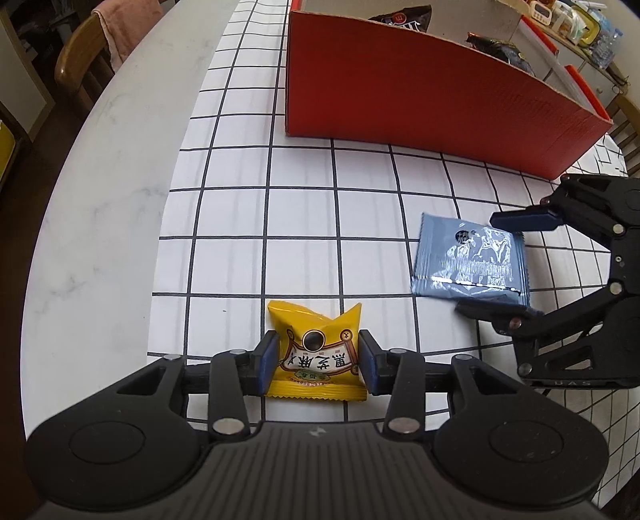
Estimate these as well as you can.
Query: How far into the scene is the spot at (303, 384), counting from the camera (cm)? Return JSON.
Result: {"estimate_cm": 14.3}
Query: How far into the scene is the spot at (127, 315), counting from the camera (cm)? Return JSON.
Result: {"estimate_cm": 16.4}
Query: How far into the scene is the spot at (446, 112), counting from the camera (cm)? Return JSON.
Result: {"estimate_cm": 17.8}
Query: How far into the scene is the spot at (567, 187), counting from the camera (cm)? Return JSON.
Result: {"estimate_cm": 14.5}
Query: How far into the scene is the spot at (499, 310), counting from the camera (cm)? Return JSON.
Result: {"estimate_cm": 15.0}
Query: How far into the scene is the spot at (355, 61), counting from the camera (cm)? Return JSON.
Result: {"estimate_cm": 14.5}
